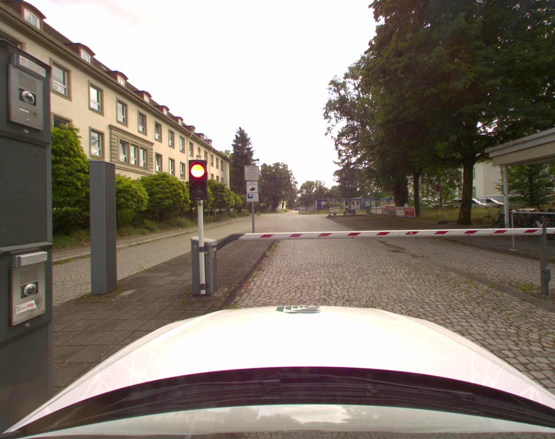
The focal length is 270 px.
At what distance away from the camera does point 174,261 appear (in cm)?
738

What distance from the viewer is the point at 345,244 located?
11.3 metres

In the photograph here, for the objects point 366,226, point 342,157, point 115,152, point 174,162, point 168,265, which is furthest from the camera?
point 342,157

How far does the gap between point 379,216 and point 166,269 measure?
30446 millimetres

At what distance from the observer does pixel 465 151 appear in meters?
14.2

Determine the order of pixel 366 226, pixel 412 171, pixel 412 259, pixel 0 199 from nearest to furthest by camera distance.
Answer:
pixel 0 199 < pixel 412 259 < pixel 366 226 < pixel 412 171

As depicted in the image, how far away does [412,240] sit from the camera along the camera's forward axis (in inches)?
478

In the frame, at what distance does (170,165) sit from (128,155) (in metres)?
9.18

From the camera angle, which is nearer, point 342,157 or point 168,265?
point 168,265

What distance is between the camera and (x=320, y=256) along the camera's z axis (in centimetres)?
845

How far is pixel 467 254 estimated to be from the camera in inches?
316

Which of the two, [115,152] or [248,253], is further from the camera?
[115,152]

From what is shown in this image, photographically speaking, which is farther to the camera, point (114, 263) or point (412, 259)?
point (114, 263)

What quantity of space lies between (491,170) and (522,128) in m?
45.6

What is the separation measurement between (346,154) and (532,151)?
3052 cm

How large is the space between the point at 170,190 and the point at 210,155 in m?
28.1

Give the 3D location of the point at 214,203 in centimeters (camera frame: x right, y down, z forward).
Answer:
(-731, -189, 3213)

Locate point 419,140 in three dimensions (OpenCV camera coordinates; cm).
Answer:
(926, -504, 1645)

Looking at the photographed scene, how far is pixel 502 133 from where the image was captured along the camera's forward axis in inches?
541

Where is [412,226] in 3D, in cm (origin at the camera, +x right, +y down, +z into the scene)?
(973, 46, 1852)

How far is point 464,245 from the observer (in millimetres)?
9651

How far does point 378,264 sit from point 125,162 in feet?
80.7

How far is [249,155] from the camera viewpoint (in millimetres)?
54643
